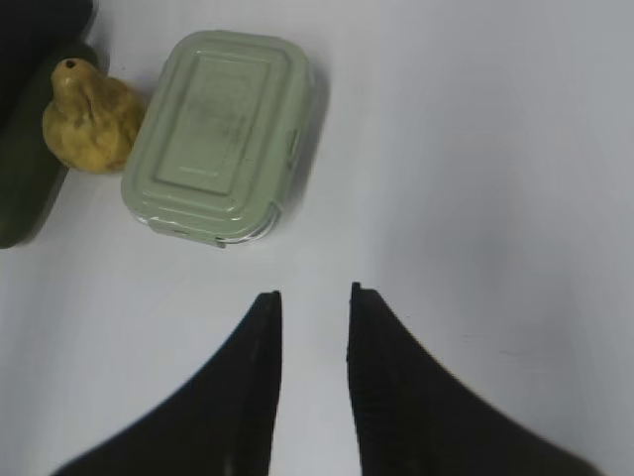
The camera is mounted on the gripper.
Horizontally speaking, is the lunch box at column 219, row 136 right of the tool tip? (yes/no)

no

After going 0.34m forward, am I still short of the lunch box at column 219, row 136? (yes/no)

no

